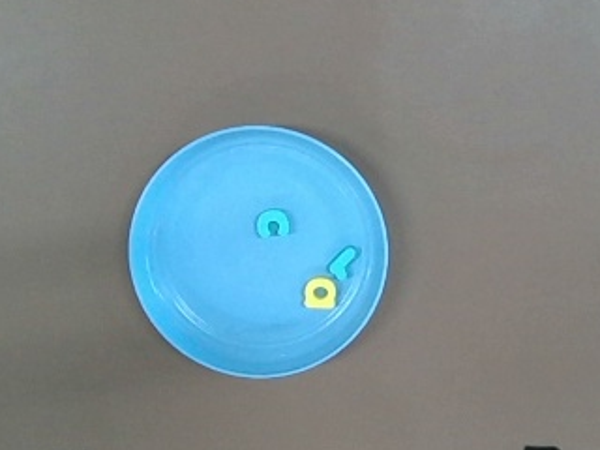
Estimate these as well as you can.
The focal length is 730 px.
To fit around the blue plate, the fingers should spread 20 centimeters.
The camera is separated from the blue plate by 57 centimeters.
